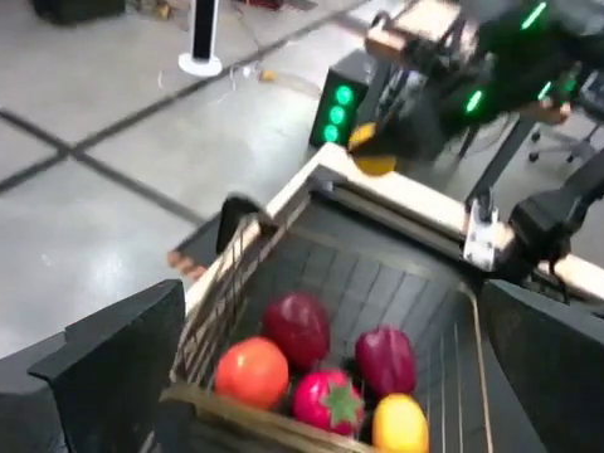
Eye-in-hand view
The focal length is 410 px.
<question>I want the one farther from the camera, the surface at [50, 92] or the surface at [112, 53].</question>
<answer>The surface at [112, 53]</answer>
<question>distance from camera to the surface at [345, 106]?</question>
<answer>About 7.2 ft</answer>
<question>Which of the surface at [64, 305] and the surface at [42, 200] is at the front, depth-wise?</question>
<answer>The surface at [64, 305]</answer>
